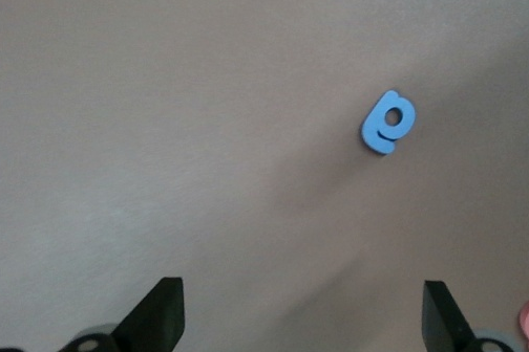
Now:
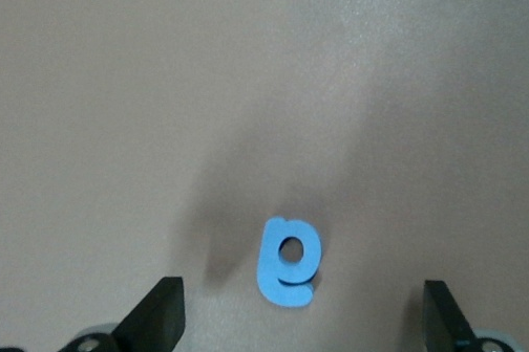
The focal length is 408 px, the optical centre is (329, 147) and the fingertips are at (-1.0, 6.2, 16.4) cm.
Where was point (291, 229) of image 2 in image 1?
[400, 103]
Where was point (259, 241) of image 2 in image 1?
[376, 102]
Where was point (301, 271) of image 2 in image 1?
[394, 132]
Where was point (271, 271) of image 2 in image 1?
[376, 123]
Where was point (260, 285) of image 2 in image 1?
[366, 128]
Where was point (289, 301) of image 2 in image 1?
[378, 147]
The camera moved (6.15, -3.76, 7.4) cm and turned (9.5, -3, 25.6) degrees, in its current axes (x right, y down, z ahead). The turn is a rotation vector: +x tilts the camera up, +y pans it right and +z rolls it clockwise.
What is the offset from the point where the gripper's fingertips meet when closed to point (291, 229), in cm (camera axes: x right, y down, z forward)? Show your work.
Match in image 1: (400, 103)
Lens distortion: small
With the camera's turn undone = (400, 103) rotated by (-9.5, 3, -25.6) degrees = (410, 137)
Parallax in x = 410 - 291 = 119 px
Pixels from centre = 410 - 329 = 81 px
Depth = (focal length · move right - pixels from centre · move ahead) / parallax = (408 · 6.15 - 81 · 7.4) / 119 = (2509.2 - 599.4) / 119 = 1909.8 / 119 = 16.0 cm
Right of the camera = (x - centre x) · depth / focal length = (291 - 329) · 16.0 / 408 = -1.5 cm
Down from the camera = (y - centre y) · depth / focal length = (229 - 147) · 16.0 / 408 = 3.2 cm
From the fingertips = (right, down, depth) - fingertips = (-1.5, 3.2, 16.0) - (-1.0, 6.2, 16.4) = (-0.5, -3.0, -0.4) cm
Between the fingers? no
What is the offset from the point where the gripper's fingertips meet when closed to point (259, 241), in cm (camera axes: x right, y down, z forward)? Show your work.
Match in image 1: (376, 102)
Lens distortion: small
With the camera's turn undone = (376, 102) rotated by (-9.5, 3, -25.6) degrees = (387, 147)
Parallax in x = 387 - 259 = 128 px
Pixels from centre = 387 - 329 = 58 px
Depth = (focal length · move right - pixels from centre · move ahead) / parallax = (408 · 6.15 - 58 · 7.4) / 128 = (2509.2 - 429.2) / 128 = 2080 / 128 = 16.2 cm
Right of the camera = (x - centre x) · depth / focal length = (259 - 329) · 16.2 / 408 = -2.8 cm
Down from the camera = (y - centre y) · depth / focal length = (241 - 147) · 16.2 / 408 = 3.7 cm
From the fingertips = (right, down, depth) - fingertips = (-2.8, 3.7, 16.2) - (-1.0, 6.2, 16.4) = (-1.8, -2.5, -0.2) cm
Between the fingers? no
